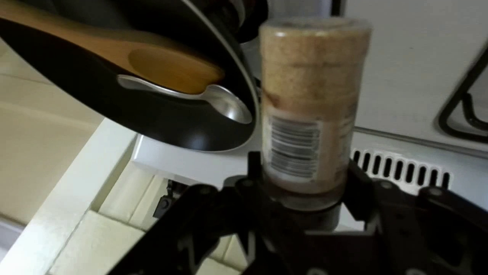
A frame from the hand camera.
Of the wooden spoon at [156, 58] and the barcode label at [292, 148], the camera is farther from the wooden spoon.
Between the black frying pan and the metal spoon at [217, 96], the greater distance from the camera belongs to the black frying pan.
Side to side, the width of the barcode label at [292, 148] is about 0.025 meters.
